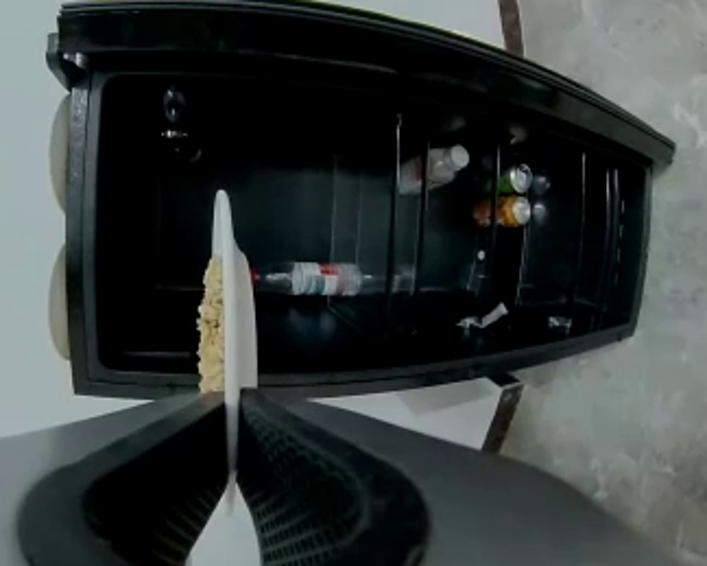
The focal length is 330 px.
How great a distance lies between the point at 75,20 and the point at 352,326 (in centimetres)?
54.0

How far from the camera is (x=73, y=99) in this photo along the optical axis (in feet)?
0.676

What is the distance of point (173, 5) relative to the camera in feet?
0.611

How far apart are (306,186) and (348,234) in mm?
131

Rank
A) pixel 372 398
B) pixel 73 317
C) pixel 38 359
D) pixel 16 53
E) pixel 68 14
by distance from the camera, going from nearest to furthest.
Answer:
pixel 68 14, pixel 73 317, pixel 16 53, pixel 38 359, pixel 372 398

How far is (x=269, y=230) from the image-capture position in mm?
615

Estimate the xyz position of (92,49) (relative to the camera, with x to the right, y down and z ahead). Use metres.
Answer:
(-0.212, -0.203, 0.179)

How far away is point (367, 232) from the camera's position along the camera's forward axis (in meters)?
0.701

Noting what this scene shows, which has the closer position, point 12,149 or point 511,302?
point 12,149

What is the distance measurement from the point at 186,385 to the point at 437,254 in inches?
24.39

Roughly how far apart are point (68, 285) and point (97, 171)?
0.395 feet

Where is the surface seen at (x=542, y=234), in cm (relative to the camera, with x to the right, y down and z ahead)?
(41.8, -9.2, 73.3)

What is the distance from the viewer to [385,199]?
0.702m

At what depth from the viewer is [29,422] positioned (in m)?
0.531

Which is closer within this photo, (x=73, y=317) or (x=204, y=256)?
(x=73, y=317)

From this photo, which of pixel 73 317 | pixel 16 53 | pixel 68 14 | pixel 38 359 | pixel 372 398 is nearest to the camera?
pixel 68 14

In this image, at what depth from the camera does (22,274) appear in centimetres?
45.9

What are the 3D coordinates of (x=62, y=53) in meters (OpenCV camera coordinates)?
(-0.241, -0.200, 0.167)

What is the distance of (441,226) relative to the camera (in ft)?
2.551

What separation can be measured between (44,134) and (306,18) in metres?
0.590

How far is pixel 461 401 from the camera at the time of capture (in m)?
0.932

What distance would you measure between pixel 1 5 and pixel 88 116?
61.7 cm

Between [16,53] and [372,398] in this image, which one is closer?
[16,53]
